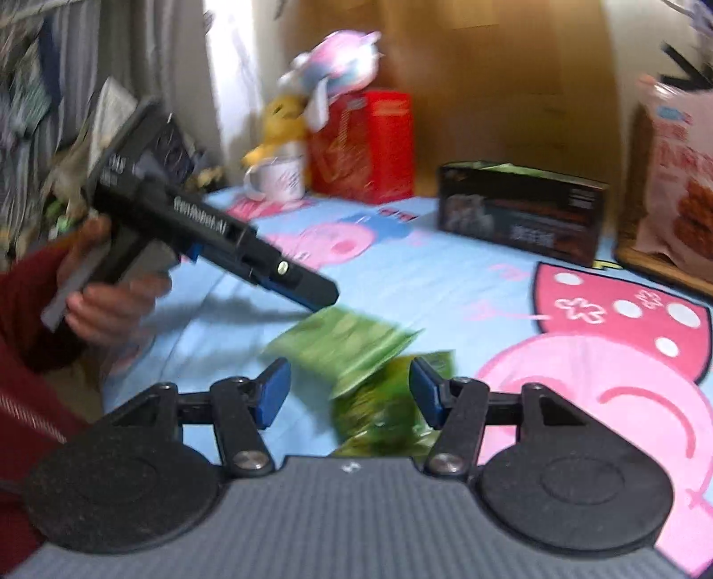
**Question:** So how far away from us is the spot at (338, 109) in this picture?
1. 27.2 cm
2. 50.4 cm
**Answer:** 2.

**Question:** What distance is the spot at (537, 339) from the camera at?
1. 22.5 cm
2. 34.1 cm
**Answer:** 1.

**Question:** Estimate the true distance between the spot at (106, 260) and the spot at (418, 182).
1. 52.7 cm
2. 107.7 cm
**Answer:** 1.

**Question:** Tell me how far into the scene the spot at (255, 176) sits, measured from the camera.
1. 59.4 cm
2. 124.7 cm
**Answer:** 1.

**Question:** The spot at (537, 339) and the spot at (321, 99): distance?
1. 19.8 cm
2. 31.5 cm
3. 50.1 cm
**Answer:** 3.

**Question:** What depth does the camera see the spot at (321, 99) at?
1. 105.0 cm
2. 23.8 cm
3. 50.0 cm
**Answer:** 3.

**Question:** What's nearer the camera in this picture, the spot at (418, 182) or the spot at (106, 260)?
1. the spot at (418, 182)
2. the spot at (106, 260)
**Answer:** 2.

**Question:** From the spot at (338, 109), how far is the spot at (255, 176)?
1. 20.6 cm
2. 35.3 cm
3. 60.4 cm
4. 103.4 cm
**Answer:** 1.

